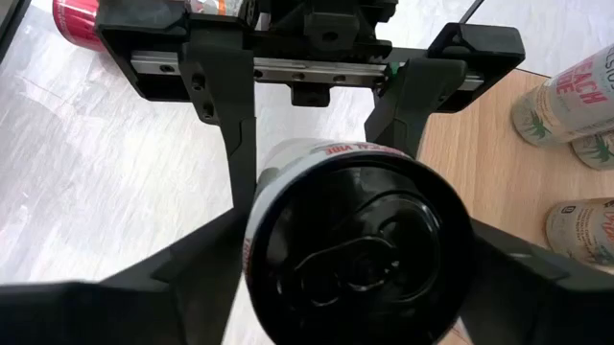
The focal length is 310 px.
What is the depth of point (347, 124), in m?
0.348
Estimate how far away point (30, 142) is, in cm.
33.6
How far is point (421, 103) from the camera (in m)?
0.142
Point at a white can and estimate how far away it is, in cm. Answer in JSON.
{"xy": [580, 219], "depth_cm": 24.6}
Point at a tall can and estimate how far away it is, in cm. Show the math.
Pixel: (563, 111)
Edges: (558, 75), (590, 134)
Apparent size = sqrt((590 - 558)^2 + (134 - 75)^2) = 67 px
Real size: about 5.4 cm
Depth = focal length * real size / apparent size = 310 * 5.4 / 67 = 25.0 cm
